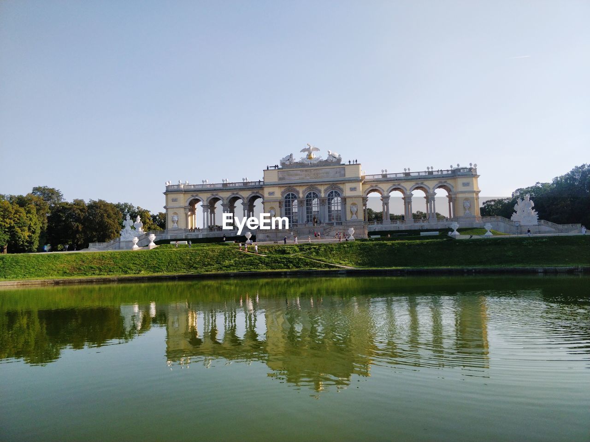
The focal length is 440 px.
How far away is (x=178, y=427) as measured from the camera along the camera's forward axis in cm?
596

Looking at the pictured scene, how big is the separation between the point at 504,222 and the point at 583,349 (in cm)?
4113

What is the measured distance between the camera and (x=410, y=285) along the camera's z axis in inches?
818

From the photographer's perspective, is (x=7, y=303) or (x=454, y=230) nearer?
(x=7, y=303)

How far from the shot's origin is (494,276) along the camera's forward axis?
23859mm

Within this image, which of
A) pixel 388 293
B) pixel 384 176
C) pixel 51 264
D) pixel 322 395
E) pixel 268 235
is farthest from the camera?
pixel 384 176

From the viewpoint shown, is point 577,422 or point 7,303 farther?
point 7,303

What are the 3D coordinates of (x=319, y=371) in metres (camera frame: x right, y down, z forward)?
(0.44, 2.75, 8.04)

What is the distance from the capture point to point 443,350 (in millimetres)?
9031

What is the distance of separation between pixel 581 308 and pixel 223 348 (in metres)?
10.6

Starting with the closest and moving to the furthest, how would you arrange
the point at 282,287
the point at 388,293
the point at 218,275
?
1. the point at 388,293
2. the point at 282,287
3. the point at 218,275

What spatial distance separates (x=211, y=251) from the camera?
3747 centimetres

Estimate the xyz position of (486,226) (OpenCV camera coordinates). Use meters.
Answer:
(18.32, 0.51, 42.06)

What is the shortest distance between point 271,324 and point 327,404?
249 inches

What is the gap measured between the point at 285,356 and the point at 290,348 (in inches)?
23.6

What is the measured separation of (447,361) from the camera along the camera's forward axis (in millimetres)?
8289

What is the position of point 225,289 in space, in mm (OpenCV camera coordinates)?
(-3605, 3534, 22750)

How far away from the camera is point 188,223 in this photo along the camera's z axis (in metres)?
61.3

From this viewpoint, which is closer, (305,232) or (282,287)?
(282,287)

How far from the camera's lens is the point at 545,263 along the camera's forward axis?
28906 millimetres

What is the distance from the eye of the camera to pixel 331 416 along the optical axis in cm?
604

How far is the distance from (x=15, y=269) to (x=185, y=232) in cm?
2528

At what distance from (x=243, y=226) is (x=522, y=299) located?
4439 centimetres
